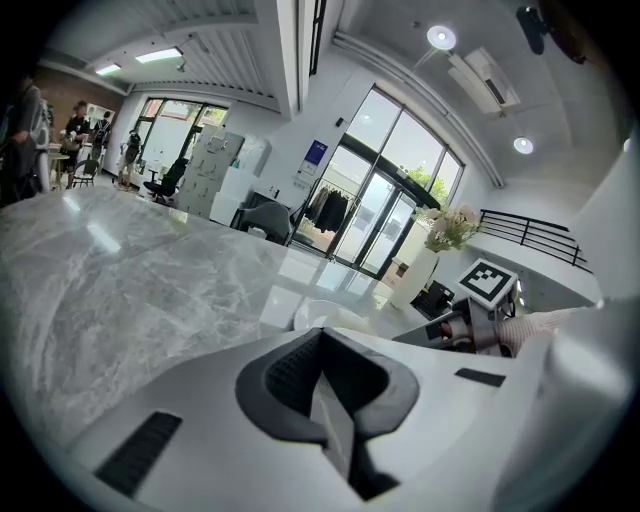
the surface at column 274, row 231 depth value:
4.6 feet
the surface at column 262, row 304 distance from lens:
0.7 feet
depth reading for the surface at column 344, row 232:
11.4 feet
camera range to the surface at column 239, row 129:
7.5 feet
